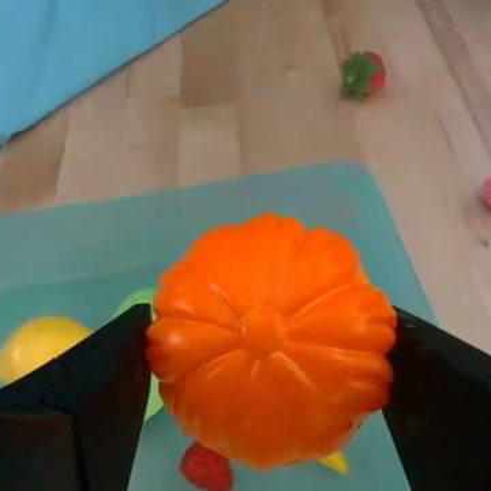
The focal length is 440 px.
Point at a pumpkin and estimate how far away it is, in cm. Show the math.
Pixel: (272, 332)
Edge pixels: (199, 238), (340, 446)
Span in pixels = √((340 - 199)² + (446 - 238)²) = 251 px
True span ≈ 4.4 cm
Distance = focal length · true span / span in pixels = 440 · 4.4 / 251 = 7.7 cm
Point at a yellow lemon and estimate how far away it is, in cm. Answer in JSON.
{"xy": [45, 336], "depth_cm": 22.9}
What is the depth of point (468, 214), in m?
0.305
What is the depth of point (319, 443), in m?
0.071
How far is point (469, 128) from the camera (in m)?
0.347
